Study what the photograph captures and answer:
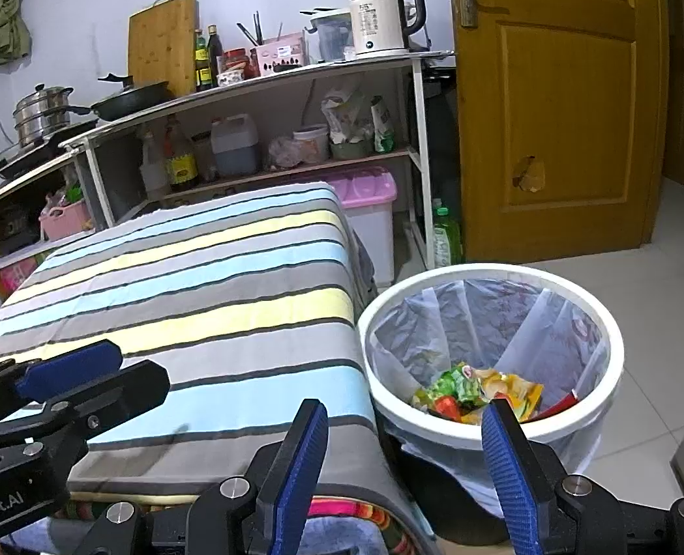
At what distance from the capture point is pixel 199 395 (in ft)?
0.846

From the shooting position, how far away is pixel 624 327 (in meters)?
0.934

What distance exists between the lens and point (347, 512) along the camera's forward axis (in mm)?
171

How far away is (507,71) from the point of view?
0.996 metres

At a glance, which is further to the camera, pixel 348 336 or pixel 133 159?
pixel 133 159

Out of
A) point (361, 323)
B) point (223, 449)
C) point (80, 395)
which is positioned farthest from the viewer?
point (361, 323)

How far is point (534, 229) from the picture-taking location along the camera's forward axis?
1245 millimetres

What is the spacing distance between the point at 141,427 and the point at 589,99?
139.0cm

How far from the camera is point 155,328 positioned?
34.7 centimetres

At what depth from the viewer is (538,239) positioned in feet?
4.138

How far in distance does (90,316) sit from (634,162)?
1580 mm

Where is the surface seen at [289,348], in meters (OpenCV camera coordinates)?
(-0.039, 0.051, 0.289)

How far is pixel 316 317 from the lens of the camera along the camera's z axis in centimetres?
31.8

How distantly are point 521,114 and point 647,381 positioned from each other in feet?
2.770

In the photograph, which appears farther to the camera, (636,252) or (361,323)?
(636,252)

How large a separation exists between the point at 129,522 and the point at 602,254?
1611 millimetres

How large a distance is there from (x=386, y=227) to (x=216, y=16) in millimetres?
1047

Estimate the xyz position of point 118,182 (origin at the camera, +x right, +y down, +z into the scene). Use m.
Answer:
(-0.783, -0.336, 1.213)

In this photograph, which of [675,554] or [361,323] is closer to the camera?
[675,554]

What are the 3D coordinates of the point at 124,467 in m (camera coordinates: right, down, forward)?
(-0.141, 0.113, 0.204)

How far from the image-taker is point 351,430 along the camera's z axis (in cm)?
21.6

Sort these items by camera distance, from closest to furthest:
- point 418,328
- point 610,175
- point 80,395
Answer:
point 80,395, point 418,328, point 610,175

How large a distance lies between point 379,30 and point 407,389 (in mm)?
889
